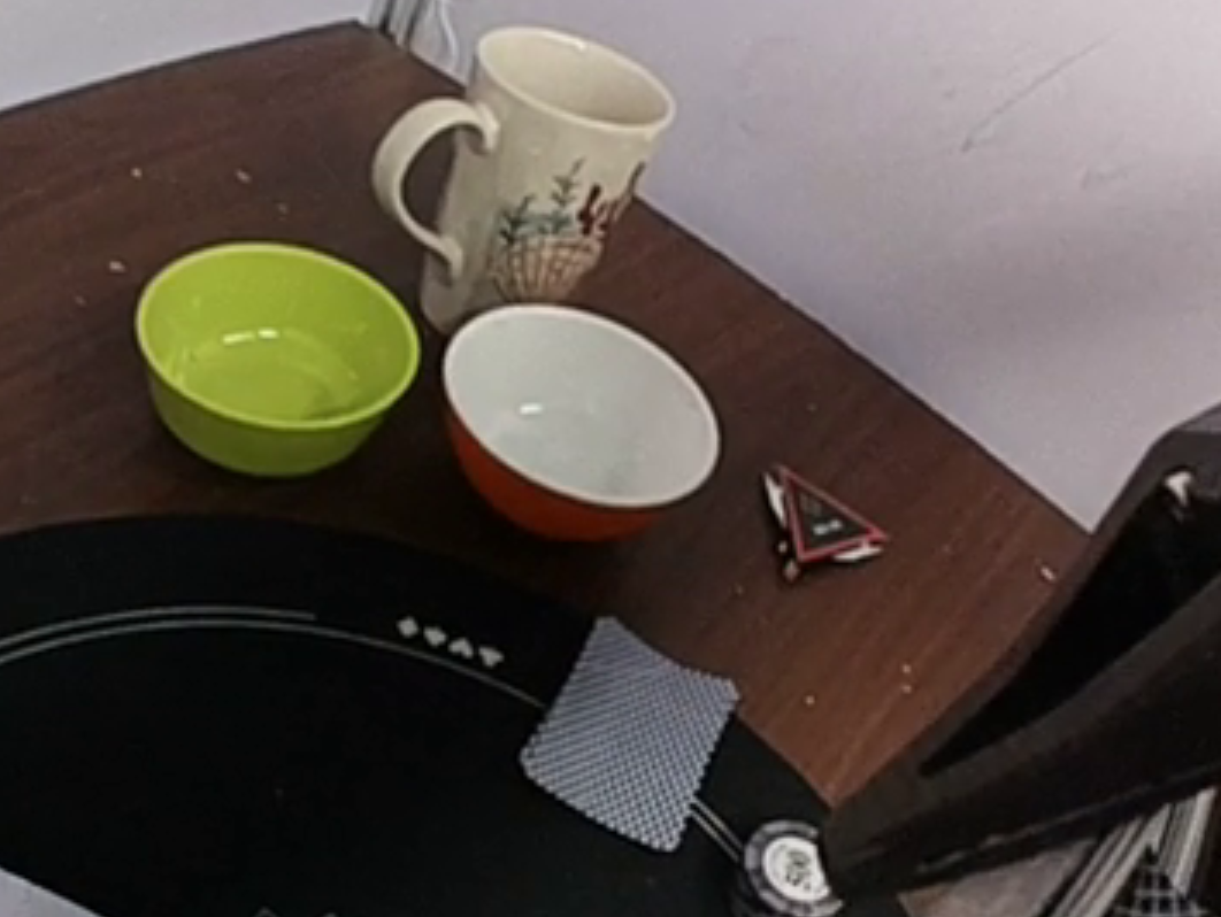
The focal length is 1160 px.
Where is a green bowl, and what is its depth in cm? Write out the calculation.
Pixel: (277, 349)
Endpoints: (146, 358), (415, 358)
Span in pixels = 415 − 146 = 269 px
Actual span ≈ 10.9 cm
Distance = focal length × actual span / span in pixels = 1160 × 10.9 / 269 = 47.0 cm
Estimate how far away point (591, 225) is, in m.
0.501
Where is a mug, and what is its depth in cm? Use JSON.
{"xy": [560, 118], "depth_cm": 45.3}
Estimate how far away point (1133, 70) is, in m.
0.554
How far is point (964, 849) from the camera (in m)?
0.114
